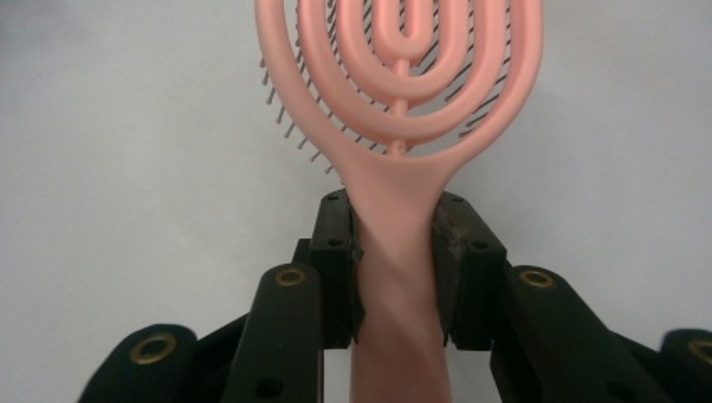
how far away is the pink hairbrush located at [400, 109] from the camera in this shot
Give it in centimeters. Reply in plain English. The z-distance from the camera to the pink hairbrush located at [400, 109] is 8.5 centimeters.
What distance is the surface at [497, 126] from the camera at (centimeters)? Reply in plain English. Measured from the camera, the surface at [497, 126] is 8.5 centimeters away.
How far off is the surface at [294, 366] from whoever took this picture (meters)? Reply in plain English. The depth of the surface at [294, 366] is 0.049 meters.
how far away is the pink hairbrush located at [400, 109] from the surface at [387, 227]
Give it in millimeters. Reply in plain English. The pink hairbrush located at [400, 109] lies at a distance from the surface at [387, 227] of about 28 millimeters.
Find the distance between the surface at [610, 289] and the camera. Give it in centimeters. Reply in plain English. The surface at [610, 289] is at a depth of 15.2 centimeters.
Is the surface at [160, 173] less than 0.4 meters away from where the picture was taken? yes
